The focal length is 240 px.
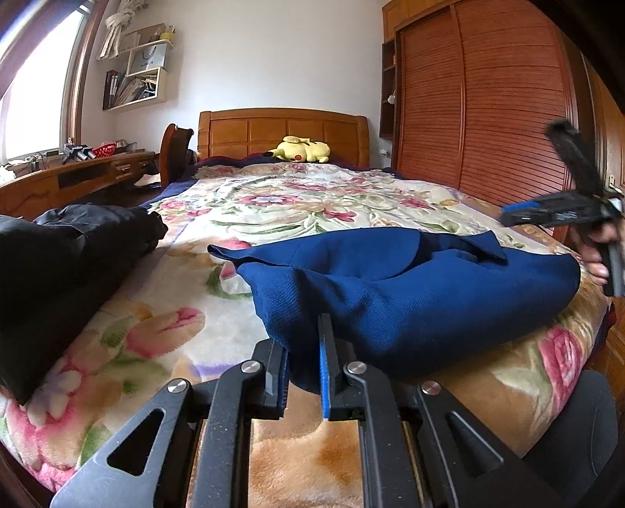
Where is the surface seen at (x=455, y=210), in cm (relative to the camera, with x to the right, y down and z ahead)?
(55.3, -19.0, 75.2)

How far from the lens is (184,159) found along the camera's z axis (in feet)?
4.253

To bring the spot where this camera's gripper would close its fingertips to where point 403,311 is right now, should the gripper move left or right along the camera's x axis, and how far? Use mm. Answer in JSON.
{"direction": "right", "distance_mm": 55}

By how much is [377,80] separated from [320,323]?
94.69 inches

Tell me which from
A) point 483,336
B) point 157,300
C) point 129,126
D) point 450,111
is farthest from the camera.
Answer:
point 129,126

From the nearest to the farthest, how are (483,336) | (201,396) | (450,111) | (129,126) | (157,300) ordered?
(201,396) < (483,336) < (157,300) < (450,111) < (129,126)

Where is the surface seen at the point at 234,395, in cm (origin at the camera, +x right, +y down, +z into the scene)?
(-2.1, 4.0, 6.2)

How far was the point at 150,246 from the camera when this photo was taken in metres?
0.337

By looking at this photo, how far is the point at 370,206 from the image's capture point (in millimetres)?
711

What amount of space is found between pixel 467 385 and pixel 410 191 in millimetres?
1037

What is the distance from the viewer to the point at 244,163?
1.531 meters

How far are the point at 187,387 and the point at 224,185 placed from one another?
1069 mm

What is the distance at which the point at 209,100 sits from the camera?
5.006 ft

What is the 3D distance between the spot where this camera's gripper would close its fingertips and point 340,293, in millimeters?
28

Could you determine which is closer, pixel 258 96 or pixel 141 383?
pixel 141 383

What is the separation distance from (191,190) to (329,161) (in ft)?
3.640

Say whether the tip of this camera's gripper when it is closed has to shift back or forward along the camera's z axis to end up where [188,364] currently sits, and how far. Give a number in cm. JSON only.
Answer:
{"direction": "forward", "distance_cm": 2.5}

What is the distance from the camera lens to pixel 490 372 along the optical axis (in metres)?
0.148

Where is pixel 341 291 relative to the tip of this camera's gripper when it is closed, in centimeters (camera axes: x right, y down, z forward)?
(2.1, -1.8, 1.0)

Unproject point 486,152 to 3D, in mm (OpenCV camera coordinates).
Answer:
(895, -545, 849)

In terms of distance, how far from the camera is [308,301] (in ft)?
0.394

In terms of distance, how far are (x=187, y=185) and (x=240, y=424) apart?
1200mm

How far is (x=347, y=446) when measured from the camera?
3.92 inches

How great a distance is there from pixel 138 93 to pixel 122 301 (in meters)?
1.995

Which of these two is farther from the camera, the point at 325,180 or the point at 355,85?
the point at 355,85

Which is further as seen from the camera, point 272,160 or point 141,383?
point 272,160

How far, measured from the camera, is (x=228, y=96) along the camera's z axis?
1548 millimetres
